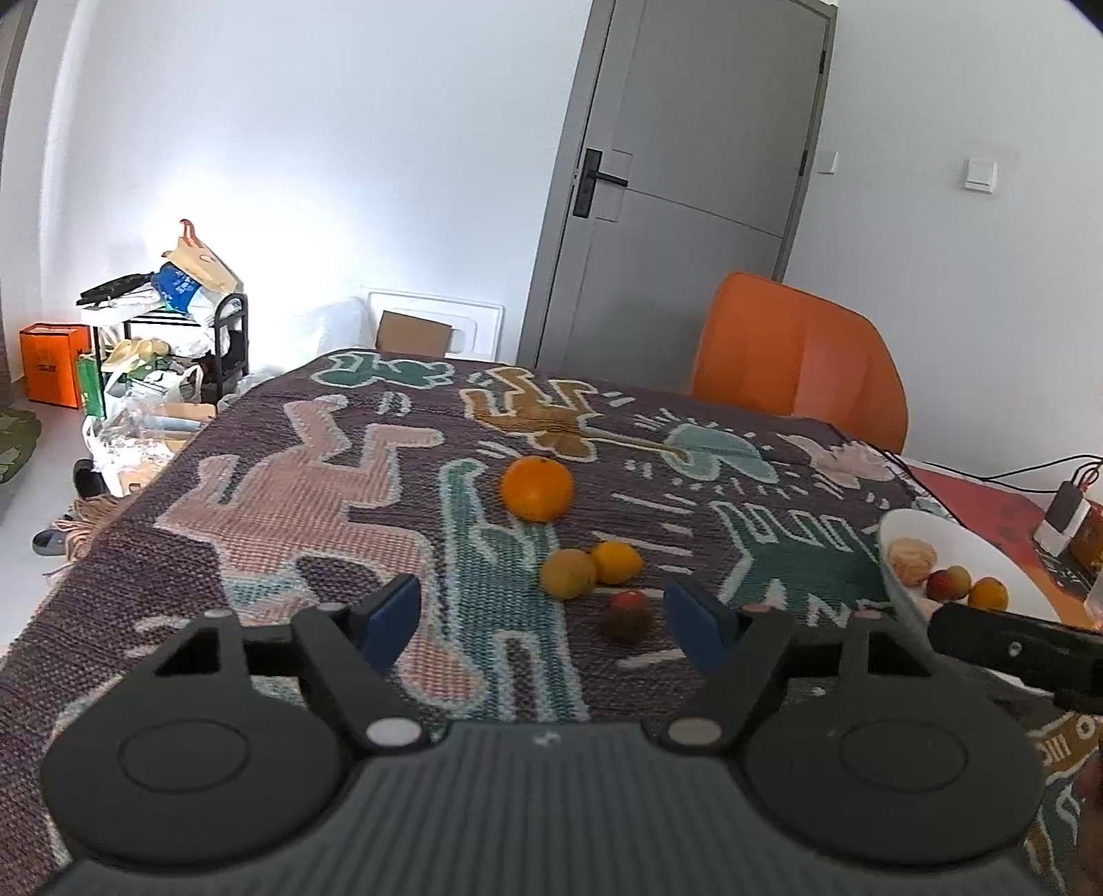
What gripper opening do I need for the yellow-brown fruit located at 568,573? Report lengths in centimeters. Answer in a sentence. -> The estimated width of the yellow-brown fruit located at 568,573 is 2.8 centimeters.
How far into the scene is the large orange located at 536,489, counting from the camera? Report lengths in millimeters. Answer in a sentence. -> The large orange located at 536,489 lies at roughly 295 millimeters from the camera.
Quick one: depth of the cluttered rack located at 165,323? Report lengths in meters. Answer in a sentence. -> The distance from the camera to the cluttered rack located at 165,323 is 1.364 meters.
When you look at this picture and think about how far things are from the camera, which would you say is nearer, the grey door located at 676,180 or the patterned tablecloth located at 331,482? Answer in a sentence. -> Of the grey door located at 676,180 and the patterned tablecloth located at 331,482, the one in front from the camera's view is the patterned tablecloth.
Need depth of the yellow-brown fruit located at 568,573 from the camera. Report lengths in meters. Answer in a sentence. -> The yellow-brown fruit located at 568,573 has a depth from the camera of 0.244 meters.
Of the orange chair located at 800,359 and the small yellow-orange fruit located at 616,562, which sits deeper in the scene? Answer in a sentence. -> Comparing the orange chair located at 800,359 with the small yellow-orange fruit located at 616,562, the object at greater depth is the orange chair.
